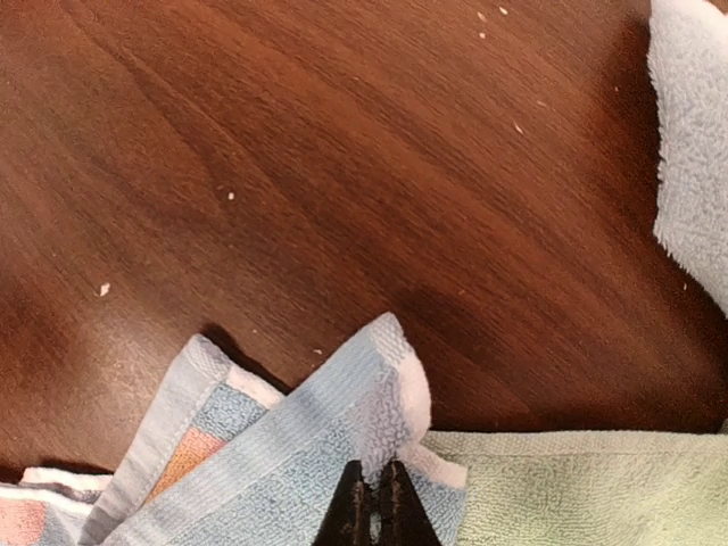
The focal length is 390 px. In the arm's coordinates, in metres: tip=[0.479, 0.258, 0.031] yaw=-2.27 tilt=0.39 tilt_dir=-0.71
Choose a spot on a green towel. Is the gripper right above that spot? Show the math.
Green towel: at (552, 488)
Going straight down, the gripper lands at: (375, 452)
Gap right in the image ≈ 0.057 m
Gap up in the image ≈ -0.018 m
Image right, in the arm's axes = (cos(yaw), sin(yaw)) = (cos(-2.27), sin(-2.27)) = (-0.644, -0.765)
Image up, in the arm's axes = (-sin(yaw), cos(yaw)) = (0.765, -0.644)
Move = gap right × image right + gap up × image up = 0.057 × (-0.644, -0.765) + (-0.018) × (0.765, -0.644) = (-0.050, -0.032) m
Target = tip + move = (0.479, 0.258) + (-0.050, -0.032) = (0.429, 0.226) m
Length of the move = √((-0.050)² + (-0.032)²) = 0.059 m
Lined up (within 0.02 m)? 0.059 ≥ 0.02, so no
